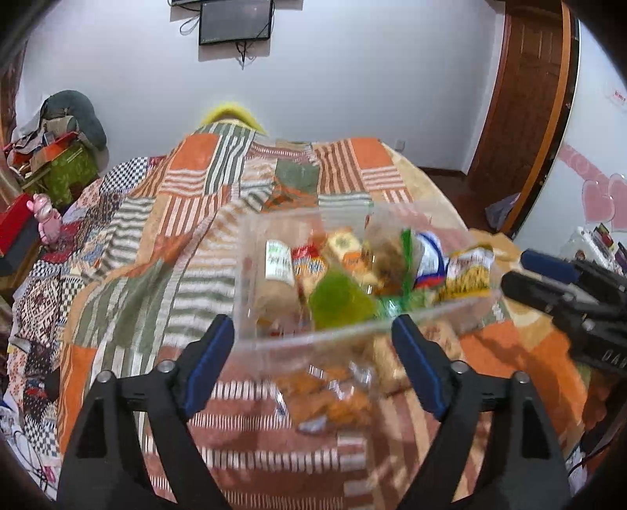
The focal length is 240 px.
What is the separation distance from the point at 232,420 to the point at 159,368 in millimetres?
148

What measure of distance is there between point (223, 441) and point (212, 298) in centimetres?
15.8

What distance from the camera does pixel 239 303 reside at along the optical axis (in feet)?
0.55

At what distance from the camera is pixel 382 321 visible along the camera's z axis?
0.16 metres

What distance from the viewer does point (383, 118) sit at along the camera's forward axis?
1492mm

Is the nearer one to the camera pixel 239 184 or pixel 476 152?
pixel 239 184

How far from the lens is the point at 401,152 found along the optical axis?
1.74m

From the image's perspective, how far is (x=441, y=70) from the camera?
1236mm

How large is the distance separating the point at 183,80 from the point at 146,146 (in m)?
0.49

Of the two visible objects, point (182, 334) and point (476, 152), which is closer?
point (182, 334)

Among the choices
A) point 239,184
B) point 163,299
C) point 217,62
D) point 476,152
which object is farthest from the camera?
point 476,152

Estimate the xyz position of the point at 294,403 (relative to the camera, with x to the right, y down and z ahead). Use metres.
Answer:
(-0.014, 0.107, 0.149)

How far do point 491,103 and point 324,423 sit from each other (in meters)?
2.46

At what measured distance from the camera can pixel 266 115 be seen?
1.30 m

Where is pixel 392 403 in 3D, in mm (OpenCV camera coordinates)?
(67, 128, 170)

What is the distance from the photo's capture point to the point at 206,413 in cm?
16.9

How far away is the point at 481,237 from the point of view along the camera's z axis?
0.36 metres
